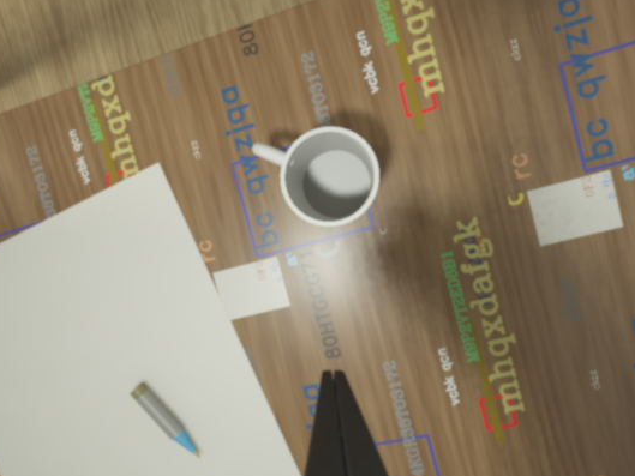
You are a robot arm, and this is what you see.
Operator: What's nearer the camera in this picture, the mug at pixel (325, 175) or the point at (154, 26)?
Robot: the mug at pixel (325, 175)
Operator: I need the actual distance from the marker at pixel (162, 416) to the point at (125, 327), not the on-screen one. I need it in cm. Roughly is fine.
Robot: 10cm
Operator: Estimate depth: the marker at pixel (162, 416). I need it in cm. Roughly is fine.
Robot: 43cm
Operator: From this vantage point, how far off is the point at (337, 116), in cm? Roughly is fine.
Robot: 41cm
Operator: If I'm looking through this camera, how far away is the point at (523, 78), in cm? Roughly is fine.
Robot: 39cm
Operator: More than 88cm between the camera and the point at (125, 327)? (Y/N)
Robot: N
